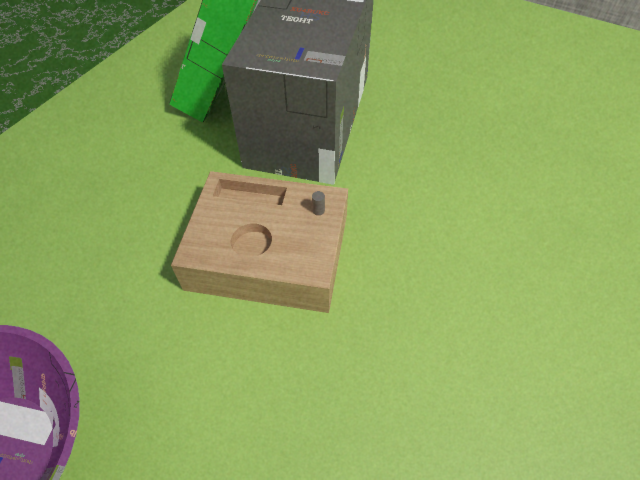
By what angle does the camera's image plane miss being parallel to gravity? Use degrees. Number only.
55

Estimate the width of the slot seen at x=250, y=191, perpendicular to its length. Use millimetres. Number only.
13

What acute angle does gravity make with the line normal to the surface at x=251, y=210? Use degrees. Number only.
0

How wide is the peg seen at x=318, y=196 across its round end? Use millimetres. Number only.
7

